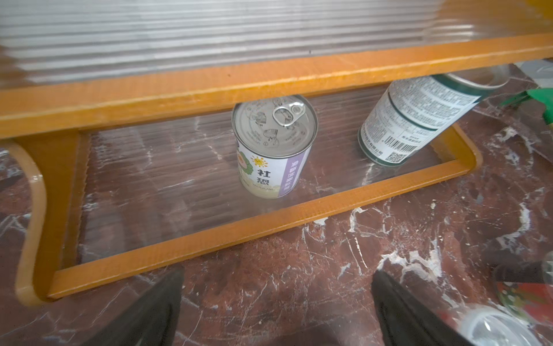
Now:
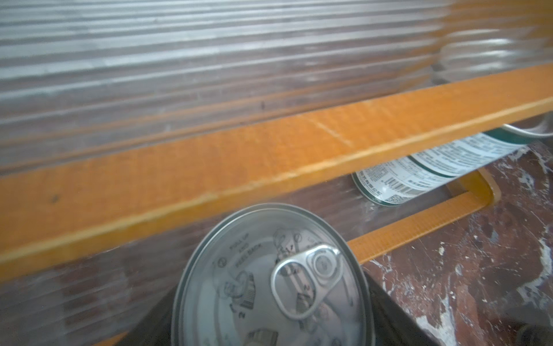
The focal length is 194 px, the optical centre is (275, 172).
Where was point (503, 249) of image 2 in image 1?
[486, 208]
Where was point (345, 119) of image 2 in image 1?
[354, 56]
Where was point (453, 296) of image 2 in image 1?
[441, 238]
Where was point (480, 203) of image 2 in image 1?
[466, 168]
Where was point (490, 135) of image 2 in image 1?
[454, 88]
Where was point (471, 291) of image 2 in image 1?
[456, 237]
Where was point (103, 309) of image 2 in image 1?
[171, 224]
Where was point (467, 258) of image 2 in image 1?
[454, 212]
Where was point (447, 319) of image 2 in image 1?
[435, 254]
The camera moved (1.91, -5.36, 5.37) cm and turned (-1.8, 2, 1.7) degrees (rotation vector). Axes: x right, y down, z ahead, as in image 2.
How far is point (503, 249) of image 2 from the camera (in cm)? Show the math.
In image 1: (486, 208)
Lens distortion: small
Without the rotation = (486, 208) rotated by (1.8, -2, -1.7) degrees = (472, 195)
Shift in y = 195 − 249 = -54 px
Pixels from centre = 195 − 172 = 23 px
Depth = (focal length × move down − pixels from centre × move ahead) / shift = (194 × (-5.36) − 23 × 5.37) / (-54) = (-1039.84 − 123.51) / (-54) = -1163.35 / (-54) = 21.5 cm
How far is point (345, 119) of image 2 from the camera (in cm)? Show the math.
In image 1: (354, 56)
Lens distortion: small, but non-square pixels can throw off triangulation
Depth by eye ≈ 6.1 cm
